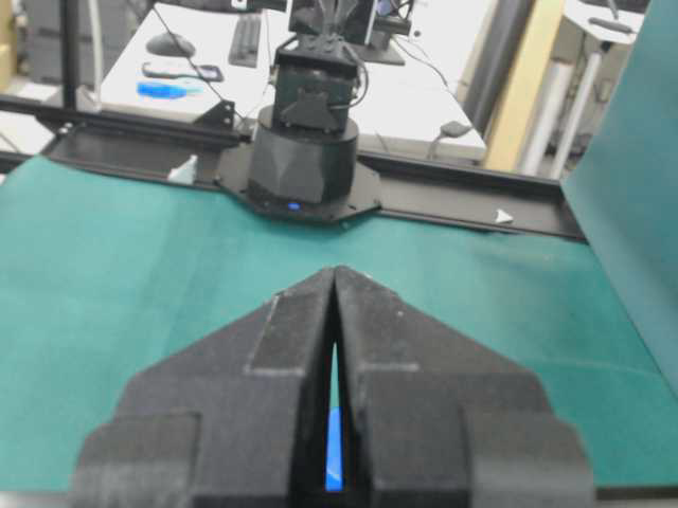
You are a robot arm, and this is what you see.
<question>If you stretched a string from the surface at (581, 347) straight to the surface at (393, 264), how long would it be, in m?</question>
<answer>Estimated: 0.202 m.</answer>
<question>How far are the surface at (150, 100) and the surface at (465, 283) from each other, in m?</question>
<answer>My estimate is 0.639 m.</answer>
<question>In the actual world, the surface at (489, 220) is how far from the surface at (459, 168), in m?</question>
<answer>Looks like 0.120 m.</answer>
<question>Compared with the surface at (393, 264), is the surface at (159, 333) closer to the camera?</question>
<answer>yes</answer>
<question>Of the two, the surface at (465, 283) and the surface at (489, 220), which one is farther back?</question>
<answer>My answer is the surface at (489, 220).</answer>
<question>Taking the surface at (459, 168) as the closer one, how much farther is the surface at (150, 100), in m?</question>
<answer>Roughly 0.155 m.</answer>
<question>the depth at the surface at (581, 347), in m?</question>
<answer>It's about 0.639 m away.</answer>
